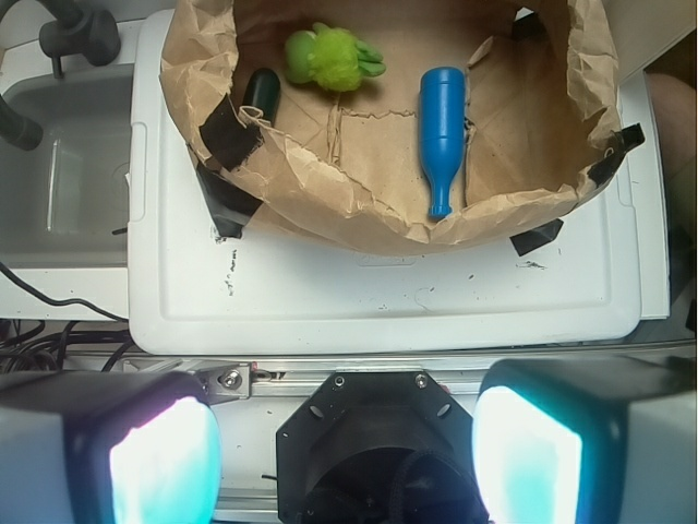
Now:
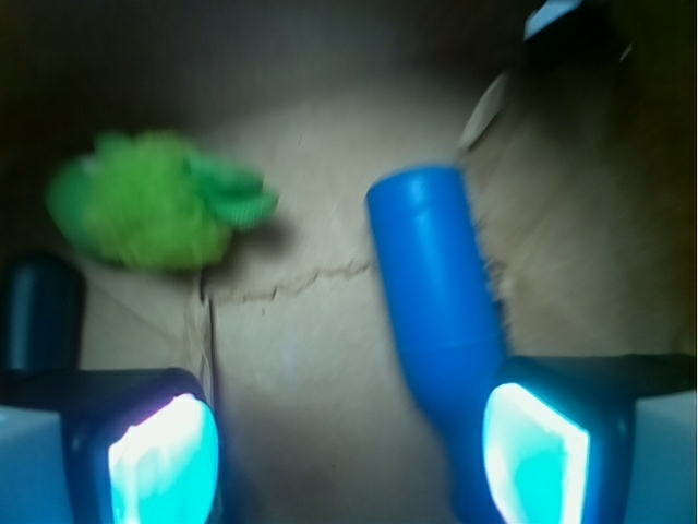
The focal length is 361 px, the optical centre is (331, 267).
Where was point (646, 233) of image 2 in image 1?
[542, 124]
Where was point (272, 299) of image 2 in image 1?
[367, 118]
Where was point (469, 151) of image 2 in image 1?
[470, 69]
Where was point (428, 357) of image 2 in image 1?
[433, 144]
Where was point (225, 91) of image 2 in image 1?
[364, 14]
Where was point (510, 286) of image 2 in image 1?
[474, 134]
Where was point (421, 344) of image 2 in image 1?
[431, 138]
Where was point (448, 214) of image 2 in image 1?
[454, 90]
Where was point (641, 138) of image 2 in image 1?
[550, 79]
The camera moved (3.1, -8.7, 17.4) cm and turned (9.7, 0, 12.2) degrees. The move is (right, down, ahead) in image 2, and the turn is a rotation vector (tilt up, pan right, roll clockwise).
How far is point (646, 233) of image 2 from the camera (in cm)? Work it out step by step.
Same point in image 1: (542, 124)
Lens distortion: too large to triangulate
Depth by eye ≈ 12.3 cm
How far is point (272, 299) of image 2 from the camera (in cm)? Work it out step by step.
Same point in image 1: (367, 118)
Lens distortion: small
Corrected for the turn = (367, 118) rotated by (-9.7, 0, -12.2) degrees = (341, 181)
Parallax in y = 181 - 299 = -118 px
Pixels from centre = 181 - 267 = -86 px
Depth = (focal length · move down - pixels from centre · move ahead) / parallax = (361 · (-8.7) - (-86) · 17.4) / (-118) = (-3140.7 - (-1496.4)) / (-118) = -1644.3 / (-118) = 13.9 cm
